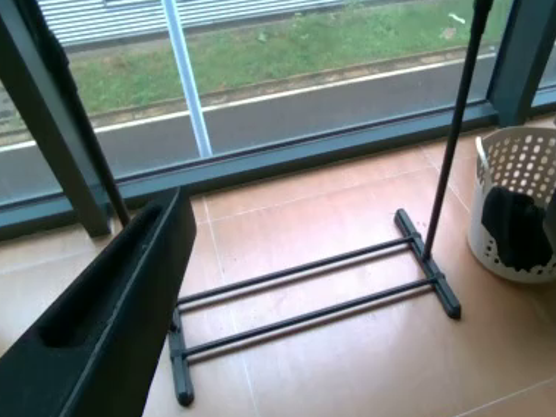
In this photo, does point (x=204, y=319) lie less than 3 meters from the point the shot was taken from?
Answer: yes
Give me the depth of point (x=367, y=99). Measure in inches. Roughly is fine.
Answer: Looks like 66 inches.
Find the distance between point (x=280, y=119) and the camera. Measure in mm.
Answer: It's about 1650 millimeters away.
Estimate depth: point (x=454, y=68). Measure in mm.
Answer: 1687 millimeters from the camera.
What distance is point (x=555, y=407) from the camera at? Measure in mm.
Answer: I'd estimate 1111 millimeters.
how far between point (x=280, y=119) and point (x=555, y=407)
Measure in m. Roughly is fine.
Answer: Estimated: 1.18 meters.
